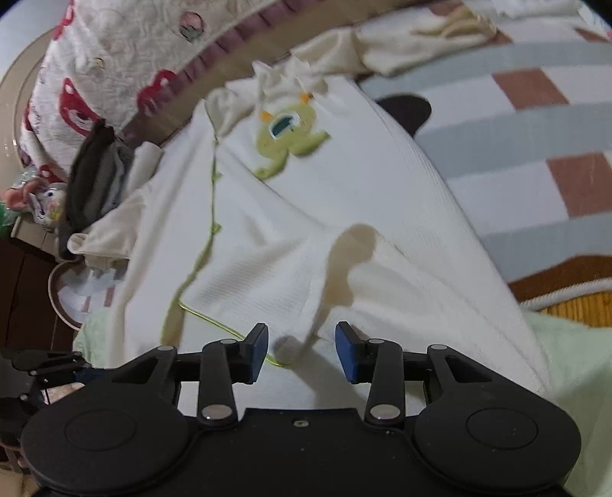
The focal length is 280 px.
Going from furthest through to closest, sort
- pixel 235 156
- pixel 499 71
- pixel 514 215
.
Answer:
pixel 235 156 → pixel 499 71 → pixel 514 215

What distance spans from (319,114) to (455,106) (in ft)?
0.550

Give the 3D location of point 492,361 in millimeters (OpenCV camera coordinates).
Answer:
(91, 46, 107)

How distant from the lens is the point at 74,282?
76.2 cm

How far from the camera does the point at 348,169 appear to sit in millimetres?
262

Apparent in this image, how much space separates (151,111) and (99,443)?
2.812 ft

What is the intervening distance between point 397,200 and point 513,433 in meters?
0.199

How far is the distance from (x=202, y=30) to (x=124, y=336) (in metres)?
0.626

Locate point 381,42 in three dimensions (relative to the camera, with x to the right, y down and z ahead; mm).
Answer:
(105, -288, 275)

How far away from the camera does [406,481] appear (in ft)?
0.123

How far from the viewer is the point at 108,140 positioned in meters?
0.587

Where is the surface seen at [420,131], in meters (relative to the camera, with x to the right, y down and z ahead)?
(0.115, -0.128, 0.237)

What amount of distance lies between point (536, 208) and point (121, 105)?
36.57 inches

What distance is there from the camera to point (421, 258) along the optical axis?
181mm

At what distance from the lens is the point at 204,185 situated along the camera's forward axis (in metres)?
0.416

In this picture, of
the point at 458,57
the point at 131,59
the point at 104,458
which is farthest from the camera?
the point at 131,59

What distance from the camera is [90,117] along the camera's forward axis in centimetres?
62.9

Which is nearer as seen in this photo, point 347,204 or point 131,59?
point 347,204

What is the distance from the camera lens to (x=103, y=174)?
57.2cm

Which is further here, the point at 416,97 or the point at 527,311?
the point at 416,97

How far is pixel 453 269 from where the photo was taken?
0.539ft

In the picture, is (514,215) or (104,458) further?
(514,215)

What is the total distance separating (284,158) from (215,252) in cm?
13.9
